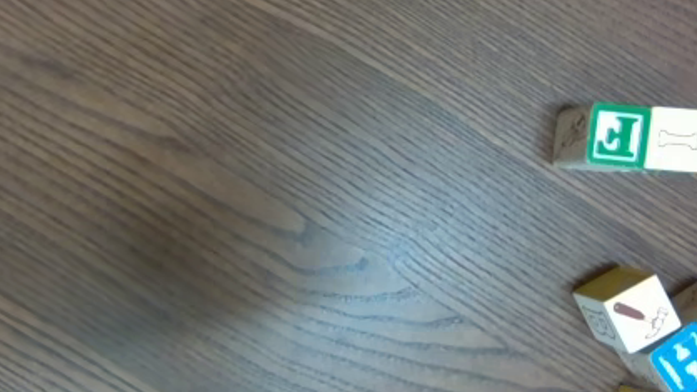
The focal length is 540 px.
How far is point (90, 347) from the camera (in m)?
0.298
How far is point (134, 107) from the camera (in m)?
0.291
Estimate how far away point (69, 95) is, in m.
0.290
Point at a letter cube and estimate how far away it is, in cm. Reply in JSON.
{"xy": [624, 301], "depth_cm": 27.0}
